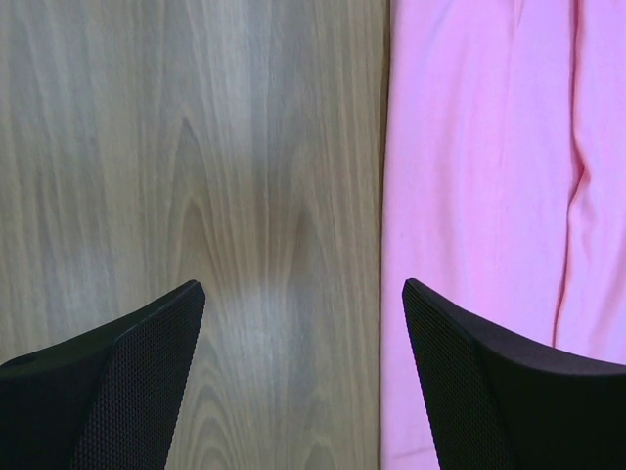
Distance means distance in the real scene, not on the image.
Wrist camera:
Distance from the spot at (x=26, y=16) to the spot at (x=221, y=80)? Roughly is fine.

Approximately 9 cm.

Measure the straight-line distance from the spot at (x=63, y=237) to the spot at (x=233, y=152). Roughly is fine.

Approximately 10 cm.

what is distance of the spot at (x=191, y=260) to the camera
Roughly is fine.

Approximately 22 cm.

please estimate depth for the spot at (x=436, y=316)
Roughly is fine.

Approximately 11 cm.

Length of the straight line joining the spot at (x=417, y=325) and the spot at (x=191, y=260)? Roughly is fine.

Approximately 14 cm.

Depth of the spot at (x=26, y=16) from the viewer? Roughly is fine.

Approximately 18 cm.

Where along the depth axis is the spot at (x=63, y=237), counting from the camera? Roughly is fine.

Approximately 20 cm.

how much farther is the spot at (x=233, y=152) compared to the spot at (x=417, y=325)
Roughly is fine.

Approximately 9 cm.

